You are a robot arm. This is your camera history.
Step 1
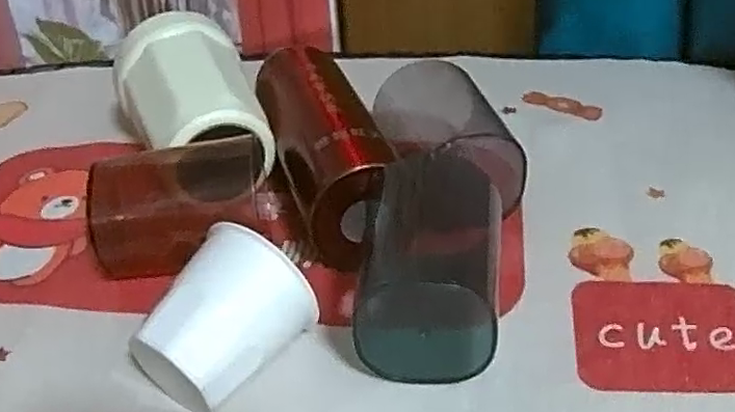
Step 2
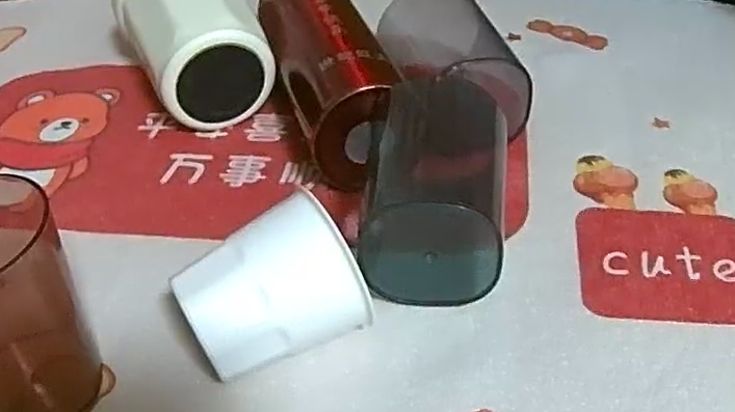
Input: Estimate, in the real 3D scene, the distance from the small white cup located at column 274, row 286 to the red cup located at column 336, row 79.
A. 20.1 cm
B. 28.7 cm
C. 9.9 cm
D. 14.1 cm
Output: D
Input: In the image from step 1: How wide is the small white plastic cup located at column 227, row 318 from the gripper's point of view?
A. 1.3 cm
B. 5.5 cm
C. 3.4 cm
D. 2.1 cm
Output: B
